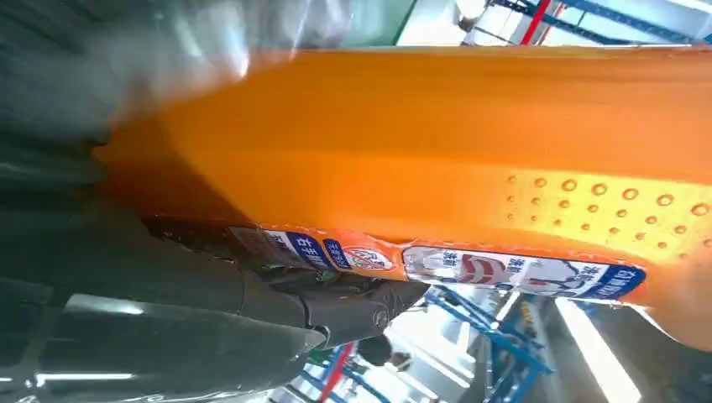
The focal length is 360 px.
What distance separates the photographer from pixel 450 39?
1114mm

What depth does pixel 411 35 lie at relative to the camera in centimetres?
77.8

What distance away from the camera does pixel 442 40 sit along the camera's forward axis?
41.12 inches

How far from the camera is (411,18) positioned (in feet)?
2.41

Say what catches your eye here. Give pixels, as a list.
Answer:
- held bottle [437,143]
